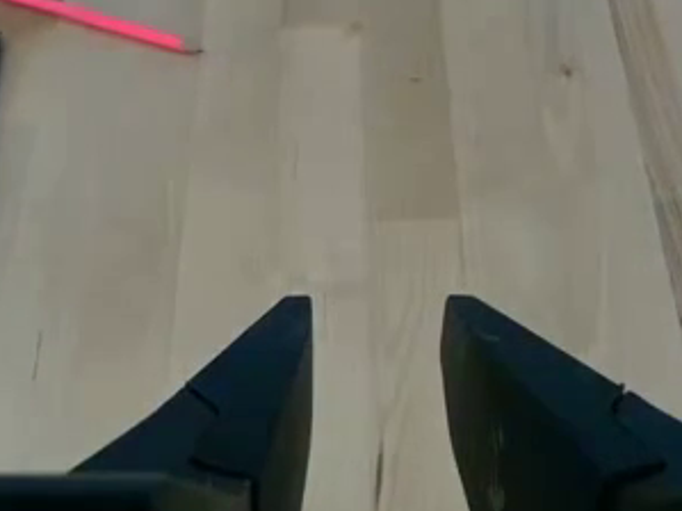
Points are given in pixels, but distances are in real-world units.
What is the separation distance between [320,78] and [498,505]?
1.168 ft

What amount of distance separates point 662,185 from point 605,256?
5.1 centimetres

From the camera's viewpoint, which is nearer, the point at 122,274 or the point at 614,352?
the point at 614,352

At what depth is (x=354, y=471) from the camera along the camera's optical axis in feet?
1.071

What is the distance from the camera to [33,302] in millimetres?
369

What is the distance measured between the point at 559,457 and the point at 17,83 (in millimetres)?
436

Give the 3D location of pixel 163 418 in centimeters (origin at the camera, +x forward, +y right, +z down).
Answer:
(7.0, -1.7, 1.5)

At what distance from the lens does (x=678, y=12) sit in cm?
41.9

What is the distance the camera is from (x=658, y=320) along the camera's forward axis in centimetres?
34.6

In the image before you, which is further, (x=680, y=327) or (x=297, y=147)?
(x=297, y=147)

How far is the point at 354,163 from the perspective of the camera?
1.282 feet

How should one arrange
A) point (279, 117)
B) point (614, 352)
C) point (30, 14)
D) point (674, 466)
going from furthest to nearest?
point (30, 14) > point (279, 117) > point (614, 352) > point (674, 466)

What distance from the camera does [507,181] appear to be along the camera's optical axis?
0.380 meters

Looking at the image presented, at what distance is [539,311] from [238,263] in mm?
147

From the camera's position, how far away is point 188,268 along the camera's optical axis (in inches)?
14.61

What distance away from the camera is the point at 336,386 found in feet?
1.123

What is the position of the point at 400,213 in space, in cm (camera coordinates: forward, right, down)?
(37.7, 3.0, -2.2)

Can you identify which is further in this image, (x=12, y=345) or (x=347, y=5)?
(x=347, y=5)

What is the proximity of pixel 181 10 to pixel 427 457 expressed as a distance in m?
0.299

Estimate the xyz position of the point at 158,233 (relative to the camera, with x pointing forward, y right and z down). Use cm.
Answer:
(38.1, -9.5, -1.1)

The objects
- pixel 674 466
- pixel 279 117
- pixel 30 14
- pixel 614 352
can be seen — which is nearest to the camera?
pixel 674 466

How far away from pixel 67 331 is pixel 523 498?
32.2cm

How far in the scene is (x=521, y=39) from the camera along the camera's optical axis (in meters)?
0.418
